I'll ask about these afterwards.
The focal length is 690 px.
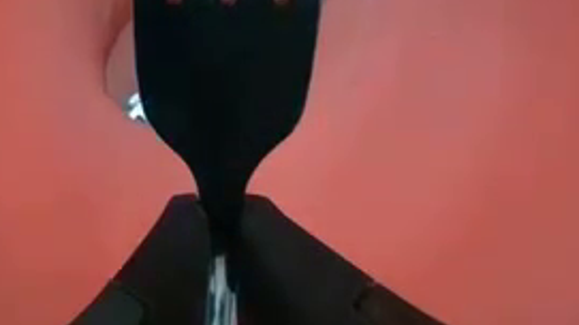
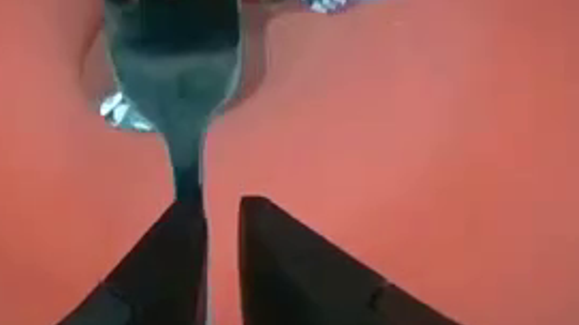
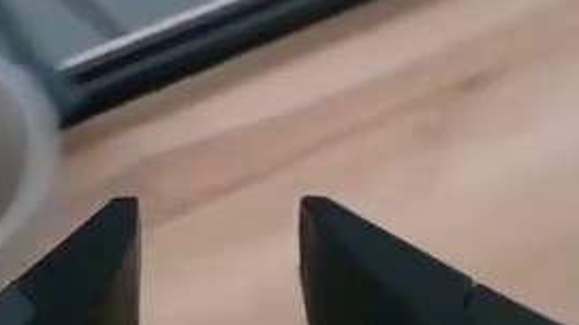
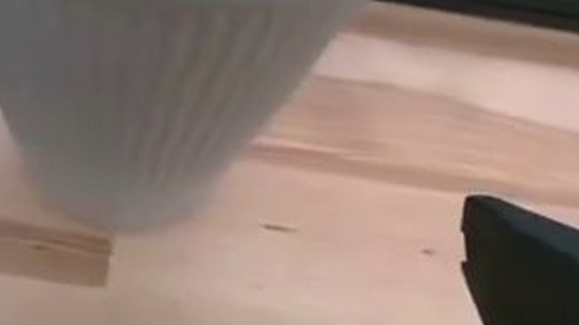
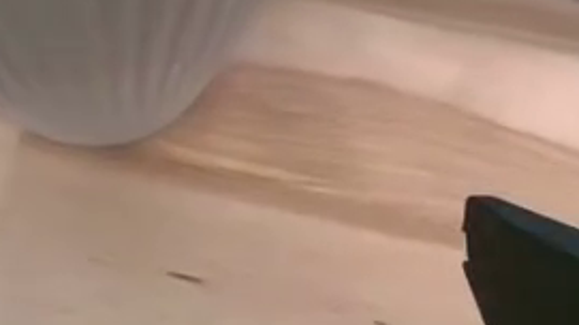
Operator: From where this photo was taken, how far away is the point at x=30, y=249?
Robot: around 140 mm
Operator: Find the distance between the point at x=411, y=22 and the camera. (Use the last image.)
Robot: around 171 mm
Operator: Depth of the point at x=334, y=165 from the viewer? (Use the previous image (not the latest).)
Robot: around 202 mm
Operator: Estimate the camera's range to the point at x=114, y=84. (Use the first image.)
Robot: around 156 mm
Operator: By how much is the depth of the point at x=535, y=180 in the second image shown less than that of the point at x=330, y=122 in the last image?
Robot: 23 mm
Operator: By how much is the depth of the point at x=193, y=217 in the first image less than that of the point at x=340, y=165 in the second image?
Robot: 67 mm
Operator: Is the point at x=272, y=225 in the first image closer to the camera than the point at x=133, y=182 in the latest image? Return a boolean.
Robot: true
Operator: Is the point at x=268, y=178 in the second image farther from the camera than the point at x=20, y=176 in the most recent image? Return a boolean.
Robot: true
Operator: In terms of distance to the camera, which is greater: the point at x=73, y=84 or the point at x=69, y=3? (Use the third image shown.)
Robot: the point at x=69, y=3
